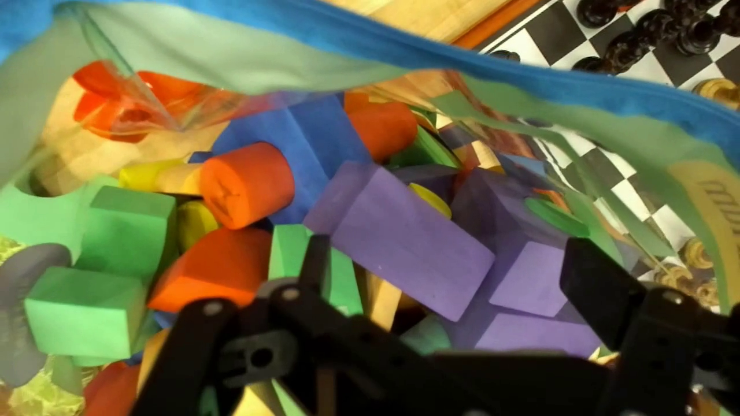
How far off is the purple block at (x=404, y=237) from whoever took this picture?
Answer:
Close to 7.0 inches.
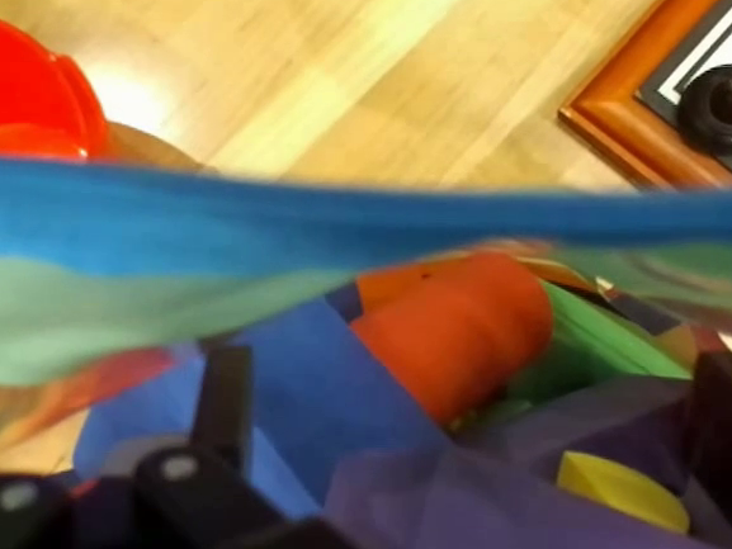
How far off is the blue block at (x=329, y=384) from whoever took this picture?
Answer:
Close to 7.4 inches.
